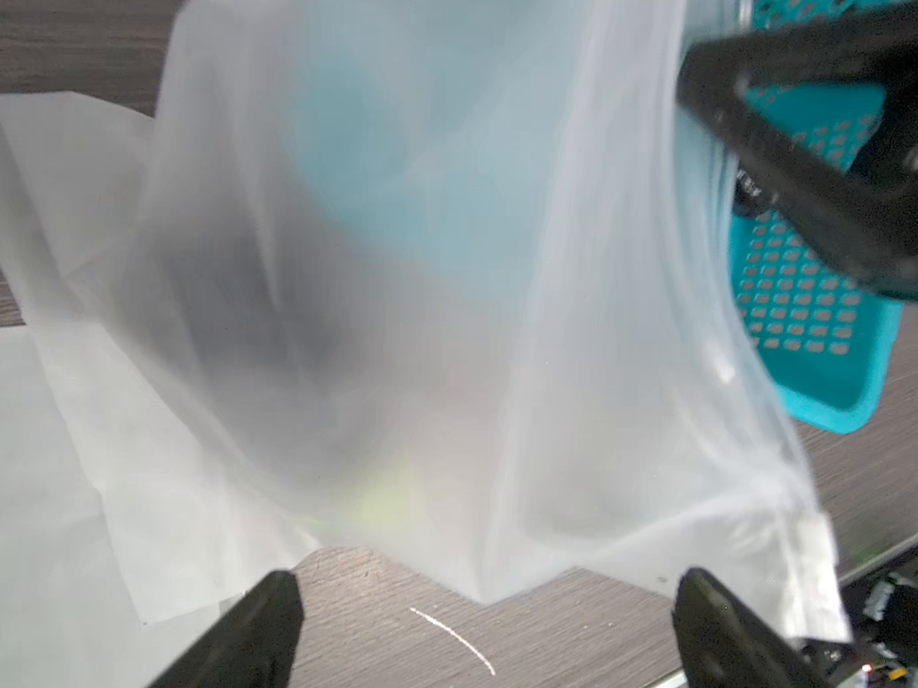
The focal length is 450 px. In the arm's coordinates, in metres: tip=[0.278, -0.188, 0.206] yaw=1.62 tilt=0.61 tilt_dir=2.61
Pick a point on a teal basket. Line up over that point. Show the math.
Teal basket: at (820, 327)
Going straight down, the gripper lands at: (371, 442)
Offset right in the picture: about 0.287 m
Offset up in the picture: about 0.066 m
Picture right, in the arm's axes = (cos(yaw), sin(yaw)) = (cos(1.62), sin(1.62)) = (-0.049, 0.999)
Picture up, in the arm's axes = (-sin(yaw), cos(yaw)) = (-0.999, -0.049)
Move = offset right * picture right + offset up * picture up = 0.287 * (-0.049, 0.999) + 0.066 * (-0.999, -0.049) = (-0.080, 0.283) m
New position = tip + move = (0.278, -0.188) + (-0.080, 0.283) = (0.198, 0.095) m
Length of the move = sqrt((-0.080)^2 + 0.283^2) = 0.294 m
Lined up already (within 0.02 m)? 0.294 >= 0.02, so no
